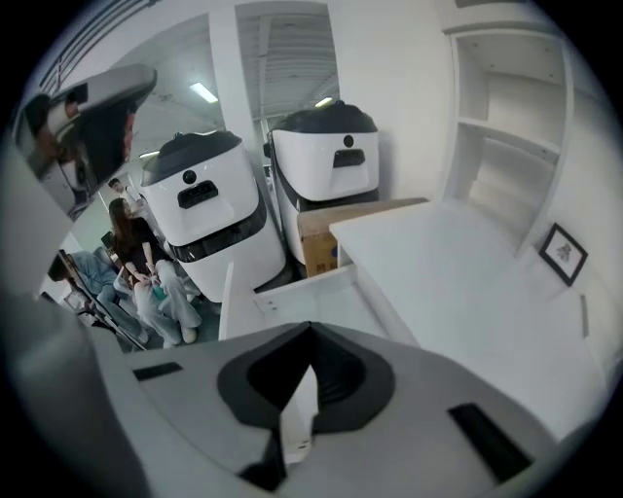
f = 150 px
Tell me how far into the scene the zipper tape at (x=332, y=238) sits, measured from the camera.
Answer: no zipper tape in view
